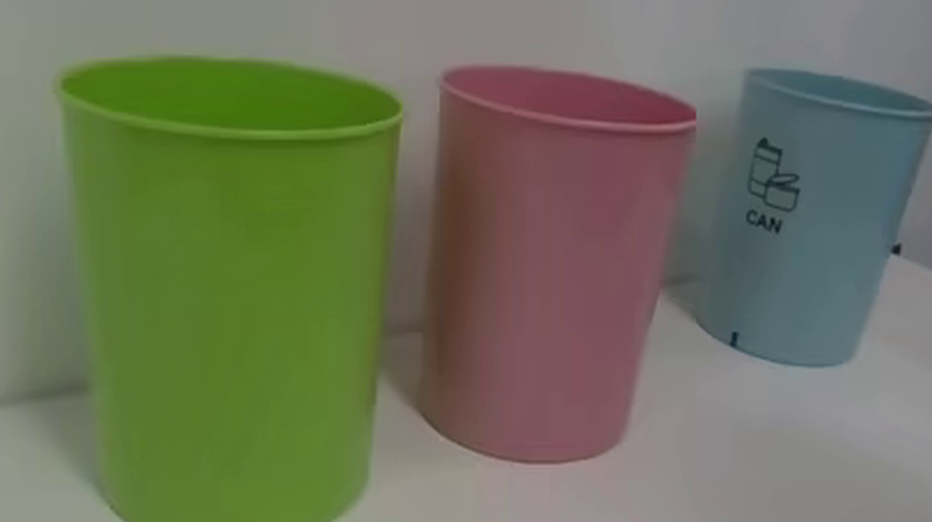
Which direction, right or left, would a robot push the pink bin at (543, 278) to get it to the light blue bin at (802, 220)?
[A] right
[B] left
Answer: A
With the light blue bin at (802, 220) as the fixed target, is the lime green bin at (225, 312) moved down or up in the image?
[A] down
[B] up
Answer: B
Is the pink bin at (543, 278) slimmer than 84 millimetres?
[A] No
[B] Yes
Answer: A
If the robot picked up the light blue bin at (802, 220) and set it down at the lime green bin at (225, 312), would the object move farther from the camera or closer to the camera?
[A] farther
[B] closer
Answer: B
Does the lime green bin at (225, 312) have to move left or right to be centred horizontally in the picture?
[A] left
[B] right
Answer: B
